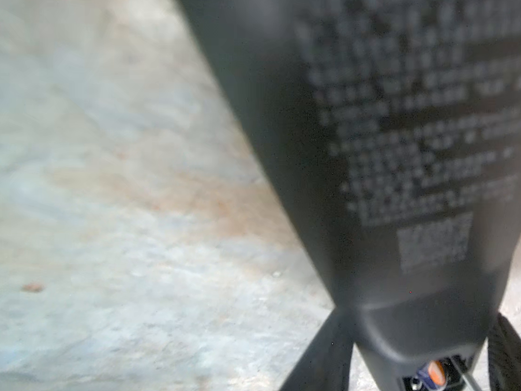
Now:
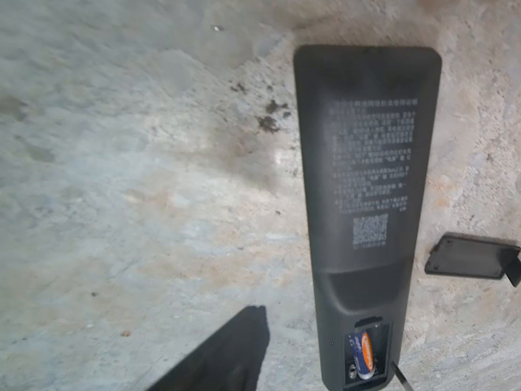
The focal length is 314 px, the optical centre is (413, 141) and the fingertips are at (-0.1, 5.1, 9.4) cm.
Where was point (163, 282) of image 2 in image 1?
[109, 211]
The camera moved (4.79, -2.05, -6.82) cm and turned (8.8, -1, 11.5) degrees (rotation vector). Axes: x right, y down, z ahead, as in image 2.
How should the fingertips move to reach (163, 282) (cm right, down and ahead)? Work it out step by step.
In image 1: (109, 211)
Lens distortion: small, but non-square pixels can throw off triangulation
Estimated depth ~ 12.0 cm
Right of the camera ~ -9.5 cm
Down from the camera ~ 5.0 cm
From the fingertips = (right, down, depth) - fingertips = (-9.5, 5.0, 12.0) - (-0.1, 5.1, 9.4) = (-9.4, -0.1, 2.6) cm
Between the fingers? no
